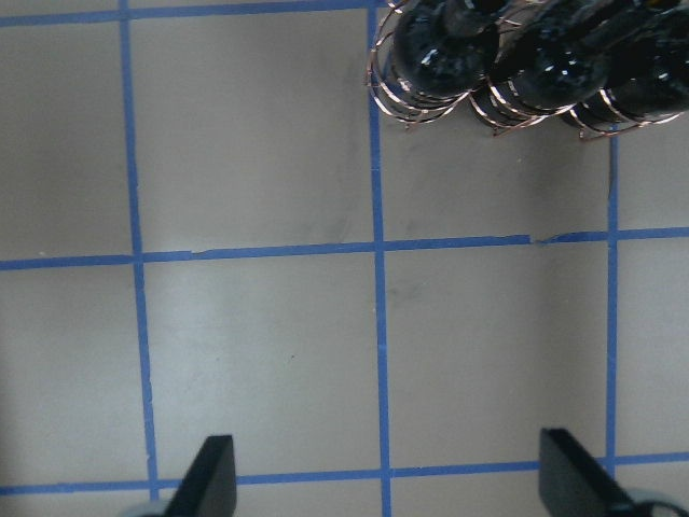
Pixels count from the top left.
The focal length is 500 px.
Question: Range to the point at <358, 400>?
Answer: 51.7 cm

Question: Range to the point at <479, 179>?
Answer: 49.6 cm

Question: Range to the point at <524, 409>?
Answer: 51.8 cm

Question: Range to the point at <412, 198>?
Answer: 49.8 cm

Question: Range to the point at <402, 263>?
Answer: 50.4 cm

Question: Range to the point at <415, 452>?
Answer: 52.2 cm

